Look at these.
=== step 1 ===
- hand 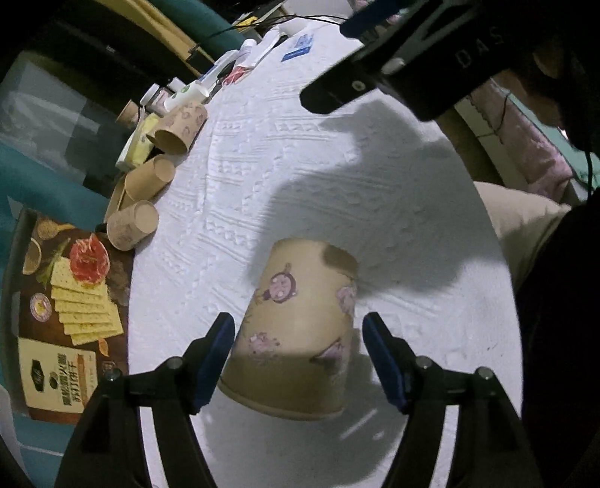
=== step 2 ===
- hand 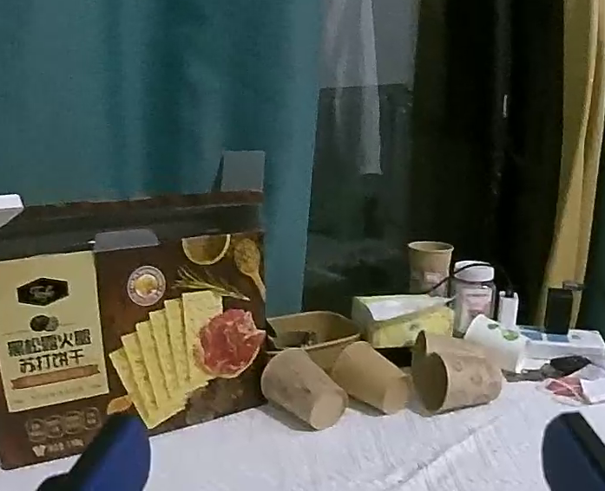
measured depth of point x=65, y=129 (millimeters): 552
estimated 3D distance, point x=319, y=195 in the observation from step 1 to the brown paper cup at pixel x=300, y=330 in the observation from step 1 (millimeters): 121
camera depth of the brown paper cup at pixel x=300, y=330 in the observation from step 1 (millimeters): 94
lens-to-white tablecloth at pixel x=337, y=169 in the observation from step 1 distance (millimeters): 180
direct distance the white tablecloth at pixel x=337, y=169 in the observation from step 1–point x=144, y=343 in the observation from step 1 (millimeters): 338
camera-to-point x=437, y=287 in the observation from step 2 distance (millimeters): 834
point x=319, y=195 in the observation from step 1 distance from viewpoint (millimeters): 182
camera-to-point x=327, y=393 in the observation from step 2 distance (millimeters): 567
